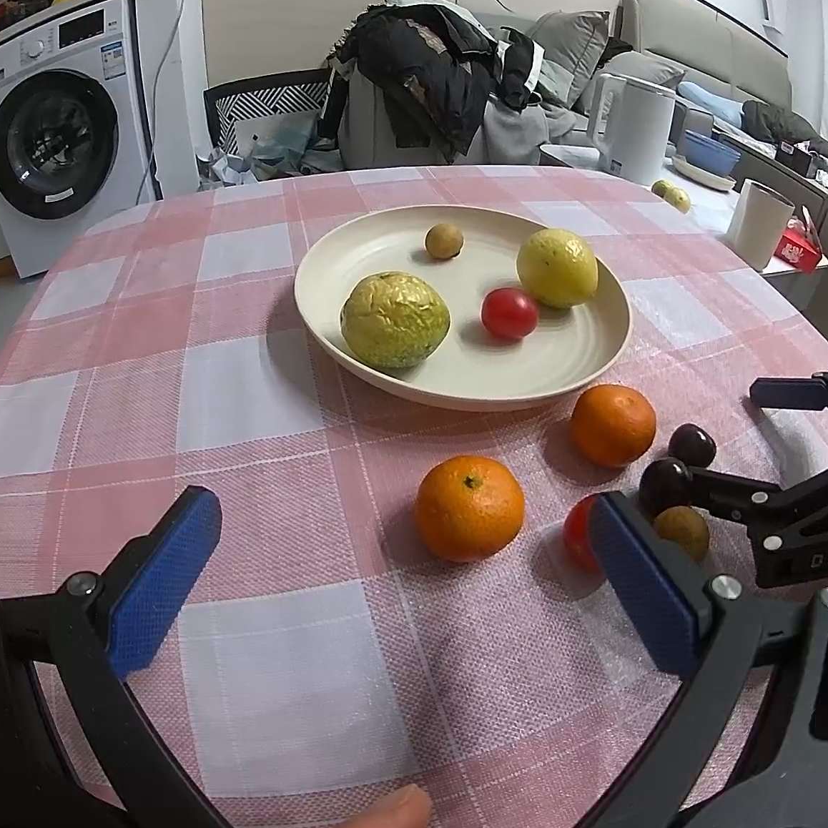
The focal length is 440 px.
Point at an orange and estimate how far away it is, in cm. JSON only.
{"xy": [469, 500], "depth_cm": 13.8}
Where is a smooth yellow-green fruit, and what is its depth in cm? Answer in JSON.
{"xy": [556, 264], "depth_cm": 23.6}
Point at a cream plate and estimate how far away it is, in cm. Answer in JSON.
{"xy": [472, 371], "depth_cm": 22.4}
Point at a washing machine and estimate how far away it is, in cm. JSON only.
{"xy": [95, 168], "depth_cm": 96.2}
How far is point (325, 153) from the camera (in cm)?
155.5
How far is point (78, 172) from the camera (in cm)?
96.9
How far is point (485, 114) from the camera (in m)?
1.060
